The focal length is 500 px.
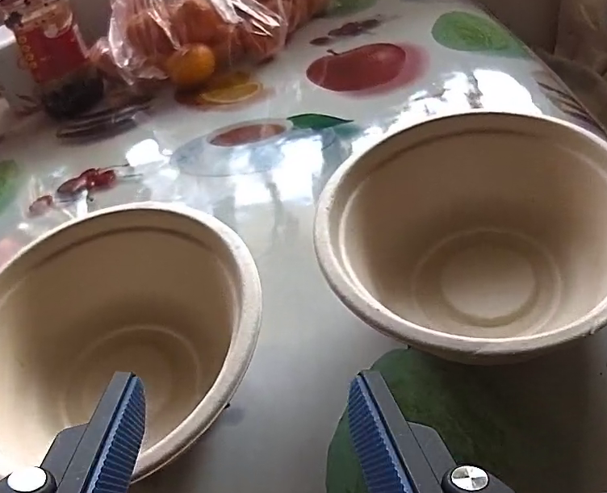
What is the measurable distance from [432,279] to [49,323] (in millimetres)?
173

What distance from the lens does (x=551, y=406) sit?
162mm

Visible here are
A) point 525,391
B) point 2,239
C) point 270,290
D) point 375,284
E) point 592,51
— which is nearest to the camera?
point 525,391

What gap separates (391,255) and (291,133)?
0.14 metres

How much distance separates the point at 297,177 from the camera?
290 mm

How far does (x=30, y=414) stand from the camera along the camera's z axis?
17.6cm

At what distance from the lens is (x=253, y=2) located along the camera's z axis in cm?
40.5

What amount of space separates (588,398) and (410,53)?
0.996 feet

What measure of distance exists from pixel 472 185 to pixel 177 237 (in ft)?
0.44

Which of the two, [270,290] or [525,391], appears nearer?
[525,391]

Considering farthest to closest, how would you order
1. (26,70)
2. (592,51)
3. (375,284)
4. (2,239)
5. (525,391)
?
(592,51) → (26,70) → (2,239) → (375,284) → (525,391)

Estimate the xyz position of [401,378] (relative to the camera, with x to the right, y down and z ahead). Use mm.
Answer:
(39, 51, 186)

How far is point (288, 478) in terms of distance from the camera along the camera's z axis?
16.5cm

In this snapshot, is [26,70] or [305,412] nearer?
[305,412]

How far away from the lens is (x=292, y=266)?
0.24m

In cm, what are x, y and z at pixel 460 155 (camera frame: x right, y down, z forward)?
(7.3, -4.2, 21.9)

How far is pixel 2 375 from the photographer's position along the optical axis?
17.4 cm

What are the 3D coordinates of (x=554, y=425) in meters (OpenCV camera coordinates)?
(0.093, 0.064, 0.156)

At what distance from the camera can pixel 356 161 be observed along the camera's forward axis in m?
0.21

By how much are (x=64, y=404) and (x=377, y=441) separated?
0.515 ft

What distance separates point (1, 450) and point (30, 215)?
213 millimetres

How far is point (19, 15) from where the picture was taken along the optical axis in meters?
0.35
